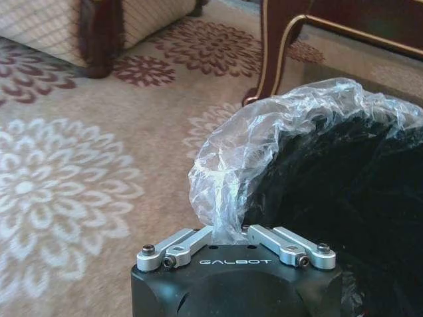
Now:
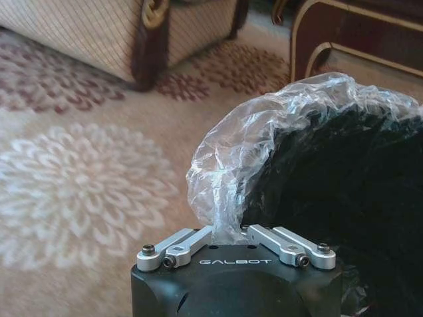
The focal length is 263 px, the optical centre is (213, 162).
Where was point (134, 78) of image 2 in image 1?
[84, 61]
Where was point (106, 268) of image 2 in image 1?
[59, 296]
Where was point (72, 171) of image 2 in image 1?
[11, 179]
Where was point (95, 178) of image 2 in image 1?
[41, 185]
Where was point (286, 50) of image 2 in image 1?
[256, 27]
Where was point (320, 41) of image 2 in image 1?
[293, 15]
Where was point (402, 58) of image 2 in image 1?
[381, 30]
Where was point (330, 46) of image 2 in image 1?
[305, 18]
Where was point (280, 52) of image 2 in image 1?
[249, 28]
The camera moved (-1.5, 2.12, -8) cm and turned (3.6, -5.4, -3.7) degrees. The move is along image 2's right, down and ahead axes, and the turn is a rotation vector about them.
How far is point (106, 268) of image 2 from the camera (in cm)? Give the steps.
Match in image 1: (59, 296)
Lens distortion: small
Without the rotation = (59, 296) rotated by (-3.6, 5.4, 3.7) degrees = (78, 301)
Disparity in y = 301 - 268 = 33 px
Pixels from centre = 301 - 162 = 139 px
Depth = (focal length * move down - pixels from centre * move ahead) / disparity = (263 * 2.12 - 139 * (-8)) / 33 = (557.56 - (-1112)) / 33 = 1669.56 / 33 = 50.6 cm
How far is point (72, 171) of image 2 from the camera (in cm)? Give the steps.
Match in image 1: (11, 179)
Lens distortion: small
Without the rotation = (11, 179) rotated by (-3.6, 5.4, 3.7) degrees = (46, 182)
Disparity in x = 46 - 72 = -26 px
Pixels from centre = 46 - 213 = -167 px
Depth = (focal length * move right - pixels from centre * move ahead) / disparity = (263 * (-1.5) - (-167) * (-8)) / (-26) = (-394.5 - 1336) / (-26) = -1730.5 / (-26) = 66.6 cm
